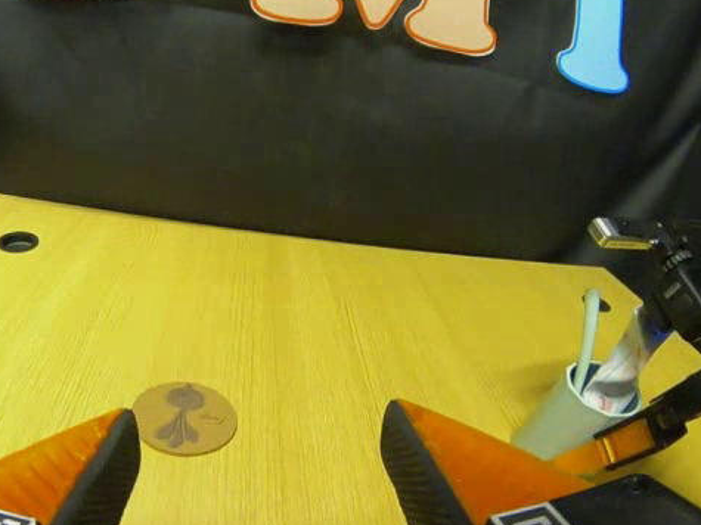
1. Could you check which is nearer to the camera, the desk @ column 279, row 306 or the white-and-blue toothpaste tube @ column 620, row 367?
It's the white-and-blue toothpaste tube.
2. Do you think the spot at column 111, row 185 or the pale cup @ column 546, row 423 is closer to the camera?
Pretty sure it's the pale cup @ column 546, row 423.
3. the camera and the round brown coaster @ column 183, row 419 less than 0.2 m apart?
No
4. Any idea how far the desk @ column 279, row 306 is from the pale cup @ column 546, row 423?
About 0.309 m, straight-line.
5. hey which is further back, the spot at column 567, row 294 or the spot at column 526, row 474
That would be the spot at column 567, row 294.
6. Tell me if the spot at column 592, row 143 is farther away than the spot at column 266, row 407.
Yes
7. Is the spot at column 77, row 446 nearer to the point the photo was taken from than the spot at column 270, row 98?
Yes
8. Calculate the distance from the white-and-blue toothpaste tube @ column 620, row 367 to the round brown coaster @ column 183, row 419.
Looks like 0.334 m.
